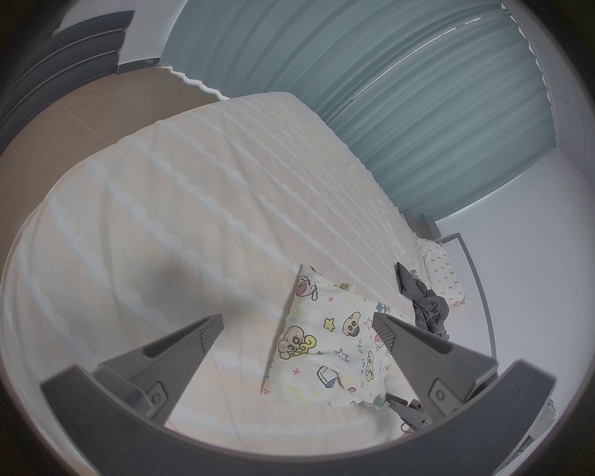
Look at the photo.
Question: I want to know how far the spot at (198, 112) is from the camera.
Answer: 26.7 centimeters

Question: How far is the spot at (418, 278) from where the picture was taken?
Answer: 77.1 centimeters

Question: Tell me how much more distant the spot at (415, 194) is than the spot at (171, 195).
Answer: 124.1 centimeters

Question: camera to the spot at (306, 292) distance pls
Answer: 22.0 centimeters

